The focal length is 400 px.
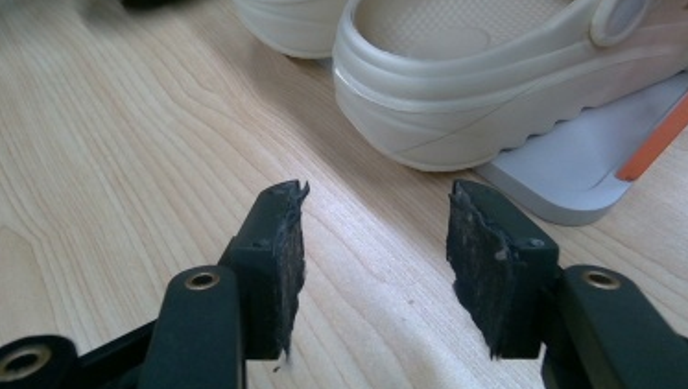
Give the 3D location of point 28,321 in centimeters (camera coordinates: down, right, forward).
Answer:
(5.5, -13.7, 17.4)

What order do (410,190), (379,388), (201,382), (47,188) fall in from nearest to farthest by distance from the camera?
(201,382), (379,388), (410,190), (47,188)

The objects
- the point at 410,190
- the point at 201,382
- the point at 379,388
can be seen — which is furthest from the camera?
the point at 410,190

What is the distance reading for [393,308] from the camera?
15.9 cm

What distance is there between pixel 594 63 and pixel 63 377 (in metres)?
0.19

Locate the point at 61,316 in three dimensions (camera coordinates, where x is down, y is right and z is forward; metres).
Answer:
(0.053, -0.123, 0.173)

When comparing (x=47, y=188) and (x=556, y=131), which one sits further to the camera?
(x=47, y=188)

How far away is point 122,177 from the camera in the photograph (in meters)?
0.21

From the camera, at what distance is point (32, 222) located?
20.3 centimetres

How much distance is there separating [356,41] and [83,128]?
18.3 cm

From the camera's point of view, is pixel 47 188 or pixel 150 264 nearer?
pixel 150 264

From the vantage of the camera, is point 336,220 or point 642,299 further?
point 336,220

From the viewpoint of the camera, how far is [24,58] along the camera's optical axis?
28.4cm

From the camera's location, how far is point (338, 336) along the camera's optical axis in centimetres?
15.6

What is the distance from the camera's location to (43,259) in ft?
0.62

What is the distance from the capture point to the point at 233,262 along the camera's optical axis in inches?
2.88

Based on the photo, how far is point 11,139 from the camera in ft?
0.78

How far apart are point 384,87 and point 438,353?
3.94 inches

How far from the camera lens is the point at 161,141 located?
22.4 centimetres

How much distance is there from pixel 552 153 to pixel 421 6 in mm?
89

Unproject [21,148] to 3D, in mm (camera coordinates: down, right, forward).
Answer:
(-27, -189, 233)

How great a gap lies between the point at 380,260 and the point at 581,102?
4.43 inches

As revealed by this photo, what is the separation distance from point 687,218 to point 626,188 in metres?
0.03
